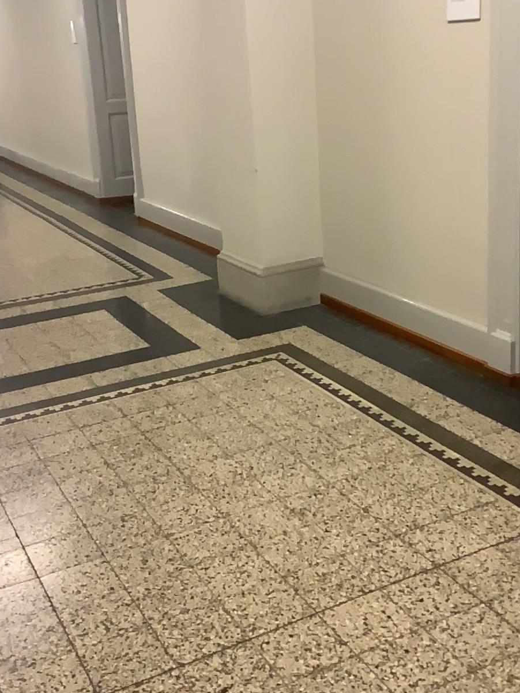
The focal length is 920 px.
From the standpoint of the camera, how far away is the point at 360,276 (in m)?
4.90

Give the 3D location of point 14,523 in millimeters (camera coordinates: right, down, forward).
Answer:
(-799, 572, 3072)

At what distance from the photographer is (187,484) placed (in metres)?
3.27

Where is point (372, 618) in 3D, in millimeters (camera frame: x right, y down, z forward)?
(298, 712, 2471)

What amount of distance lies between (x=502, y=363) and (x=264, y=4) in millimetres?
2247

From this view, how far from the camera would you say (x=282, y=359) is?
14.4ft

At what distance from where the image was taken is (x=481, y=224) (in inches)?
154

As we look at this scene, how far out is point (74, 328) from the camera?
499cm

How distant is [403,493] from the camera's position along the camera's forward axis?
3101 mm

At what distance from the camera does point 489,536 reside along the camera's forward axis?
2.81 metres

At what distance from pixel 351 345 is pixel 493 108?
4.54 feet

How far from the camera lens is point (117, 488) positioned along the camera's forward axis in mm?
3265

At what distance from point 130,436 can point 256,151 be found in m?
1.85

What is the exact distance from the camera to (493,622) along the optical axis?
95.2 inches

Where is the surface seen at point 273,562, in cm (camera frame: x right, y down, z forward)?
(4, 63, 276)
